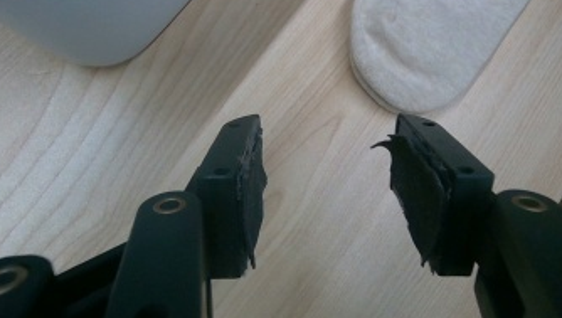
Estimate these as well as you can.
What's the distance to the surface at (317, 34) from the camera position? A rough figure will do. That's 0.19 m.
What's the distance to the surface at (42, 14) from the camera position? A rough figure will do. That's 0.12 m.
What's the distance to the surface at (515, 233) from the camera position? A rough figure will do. That's 0.06 m.
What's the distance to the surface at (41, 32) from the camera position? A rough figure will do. That's 0.13 m.
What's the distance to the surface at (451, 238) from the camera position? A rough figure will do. That's 0.08 m.
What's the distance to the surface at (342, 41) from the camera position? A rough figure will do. That's 0.19 m.
